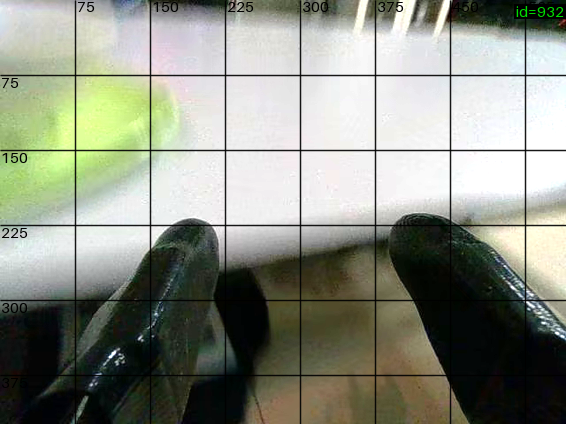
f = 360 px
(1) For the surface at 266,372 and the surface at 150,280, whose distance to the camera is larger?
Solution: the surface at 266,372
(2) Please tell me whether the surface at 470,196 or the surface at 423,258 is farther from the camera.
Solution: the surface at 470,196
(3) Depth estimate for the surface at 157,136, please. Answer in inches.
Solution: 8.2 inches
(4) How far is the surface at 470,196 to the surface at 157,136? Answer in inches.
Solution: 7.5 inches
